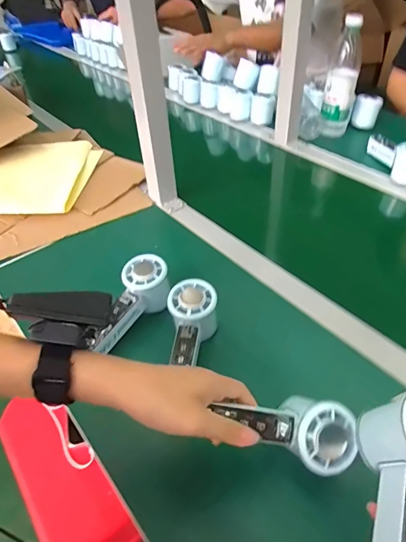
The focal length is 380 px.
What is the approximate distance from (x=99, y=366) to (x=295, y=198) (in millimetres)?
806

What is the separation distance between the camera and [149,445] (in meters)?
0.381

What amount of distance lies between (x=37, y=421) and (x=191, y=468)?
1.066 feet

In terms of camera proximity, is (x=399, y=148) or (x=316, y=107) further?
(x=316, y=107)

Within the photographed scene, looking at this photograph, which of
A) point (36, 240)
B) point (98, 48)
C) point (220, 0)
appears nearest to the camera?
point (36, 240)

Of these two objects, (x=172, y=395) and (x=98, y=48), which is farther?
(x=98, y=48)

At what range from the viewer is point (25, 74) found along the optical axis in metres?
1.759

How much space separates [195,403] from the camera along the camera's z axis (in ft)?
0.949

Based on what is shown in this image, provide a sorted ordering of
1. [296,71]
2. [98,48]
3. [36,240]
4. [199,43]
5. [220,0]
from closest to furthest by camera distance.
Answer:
[36,240] → [296,71] → [199,43] → [98,48] → [220,0]

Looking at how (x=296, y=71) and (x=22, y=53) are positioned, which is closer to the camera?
(x=296, y=71)

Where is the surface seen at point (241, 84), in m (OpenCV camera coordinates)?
(0.096, -0.465, 0.957)

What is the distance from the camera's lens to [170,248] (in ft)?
2.221

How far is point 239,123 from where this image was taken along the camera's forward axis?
966 millimetres

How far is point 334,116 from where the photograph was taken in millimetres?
832

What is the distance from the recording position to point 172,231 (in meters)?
0.692

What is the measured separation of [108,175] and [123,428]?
562mm

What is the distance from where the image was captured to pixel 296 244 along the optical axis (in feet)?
3.500

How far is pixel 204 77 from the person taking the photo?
990mm

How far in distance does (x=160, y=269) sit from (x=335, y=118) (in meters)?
0.593

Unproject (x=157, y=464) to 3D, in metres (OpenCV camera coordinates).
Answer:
(-0.046, 0.197, 0.381)

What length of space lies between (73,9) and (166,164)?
1369 millimetres

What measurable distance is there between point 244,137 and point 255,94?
4.37 inches

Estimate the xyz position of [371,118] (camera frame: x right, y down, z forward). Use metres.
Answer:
(0.385, -0.348, 0.866)
